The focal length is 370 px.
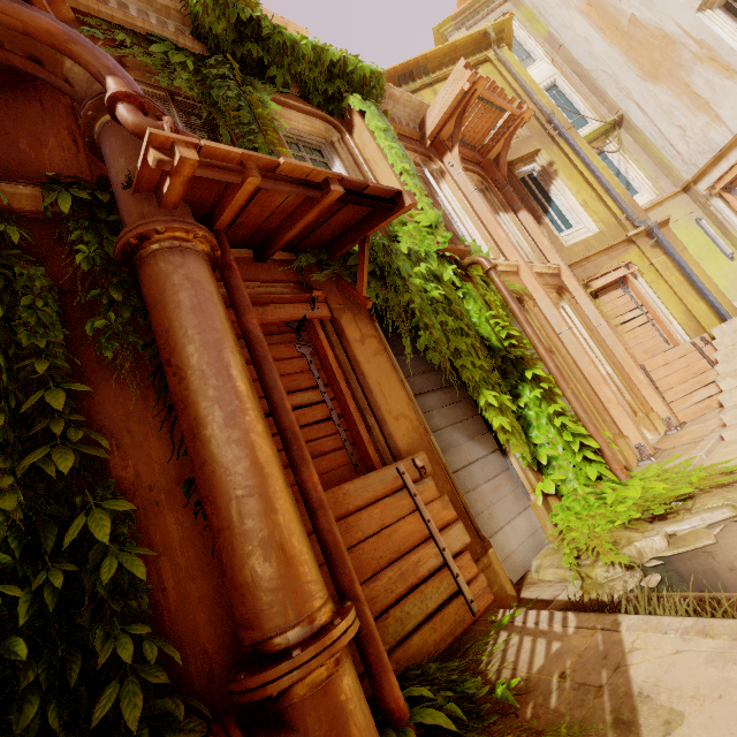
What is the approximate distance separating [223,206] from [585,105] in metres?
17.6

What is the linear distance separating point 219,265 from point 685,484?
561 cm

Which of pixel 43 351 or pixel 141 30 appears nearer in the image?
pixel 43 351

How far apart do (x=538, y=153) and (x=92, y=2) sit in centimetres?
1094

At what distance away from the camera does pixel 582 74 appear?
14398 mm

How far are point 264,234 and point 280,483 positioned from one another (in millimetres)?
2732

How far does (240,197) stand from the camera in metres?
2.82

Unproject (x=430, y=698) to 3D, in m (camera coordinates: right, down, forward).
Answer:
(0.41, 2.17, 2.43)

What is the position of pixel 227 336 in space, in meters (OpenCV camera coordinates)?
(-0.97, -0.22, 2.54)

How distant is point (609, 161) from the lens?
14.2m

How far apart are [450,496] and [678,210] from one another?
1451cm

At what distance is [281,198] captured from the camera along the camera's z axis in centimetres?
323

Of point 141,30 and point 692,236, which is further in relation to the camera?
point 692,236

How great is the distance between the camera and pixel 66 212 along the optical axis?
2.74m

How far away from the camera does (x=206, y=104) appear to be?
538cm

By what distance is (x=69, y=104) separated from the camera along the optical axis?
12.2ft

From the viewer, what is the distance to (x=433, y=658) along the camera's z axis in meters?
2.94

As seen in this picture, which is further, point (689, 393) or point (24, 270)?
point (689, 393)

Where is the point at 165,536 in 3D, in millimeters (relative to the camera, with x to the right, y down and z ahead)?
(-1273, 1050, 2309)

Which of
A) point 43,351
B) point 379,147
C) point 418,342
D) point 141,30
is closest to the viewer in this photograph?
point 43,351

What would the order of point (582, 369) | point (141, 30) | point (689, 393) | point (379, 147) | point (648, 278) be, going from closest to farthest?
1. point (141, 30)
2. point (379, 147)
3. point (582, 369)
4. point (689, 393)
5. point (648, 278)

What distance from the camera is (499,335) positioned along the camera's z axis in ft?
18.7

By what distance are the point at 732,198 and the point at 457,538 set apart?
14.9m
